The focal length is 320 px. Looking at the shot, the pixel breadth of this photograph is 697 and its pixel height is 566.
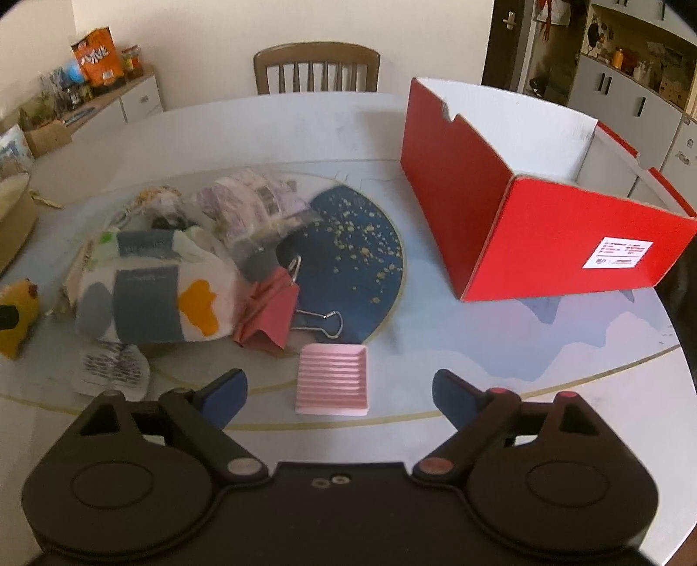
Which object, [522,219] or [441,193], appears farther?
[441,193]

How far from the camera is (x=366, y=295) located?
22.8 centimetres

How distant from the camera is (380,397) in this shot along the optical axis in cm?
18.1

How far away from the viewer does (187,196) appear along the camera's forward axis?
30.9cm

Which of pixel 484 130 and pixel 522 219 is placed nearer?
pixel 522 219

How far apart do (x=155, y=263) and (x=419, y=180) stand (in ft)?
0.783

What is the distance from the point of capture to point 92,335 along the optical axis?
0.518 ft

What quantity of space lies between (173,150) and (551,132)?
20.11 inches

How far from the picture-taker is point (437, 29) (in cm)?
84.3

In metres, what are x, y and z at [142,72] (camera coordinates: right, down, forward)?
(-0.733, -0.829, 0.804)

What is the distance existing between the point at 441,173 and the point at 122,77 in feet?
3.734

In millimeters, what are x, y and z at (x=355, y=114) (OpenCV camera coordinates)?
(22, -283, 444)

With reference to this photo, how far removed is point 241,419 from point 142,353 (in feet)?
0.268

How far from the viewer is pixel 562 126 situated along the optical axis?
29.4 centimetres

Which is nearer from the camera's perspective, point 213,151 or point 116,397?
point 116,397

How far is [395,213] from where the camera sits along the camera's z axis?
0.286 m

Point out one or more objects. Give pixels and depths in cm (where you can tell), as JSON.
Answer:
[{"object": "dark blue round mat", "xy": [362, 244], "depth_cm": 26.0}, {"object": "white pouch", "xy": [153, 301], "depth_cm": 16.5}, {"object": "pink ribbed tray", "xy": [333, 379], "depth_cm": 18.7}, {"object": "red binder clip", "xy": [272, 309], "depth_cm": 19.4}, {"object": "red box", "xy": [545, 231], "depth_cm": 16.7}, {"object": "orange toy", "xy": [20, 311]}]

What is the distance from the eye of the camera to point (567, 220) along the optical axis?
0.158 meters
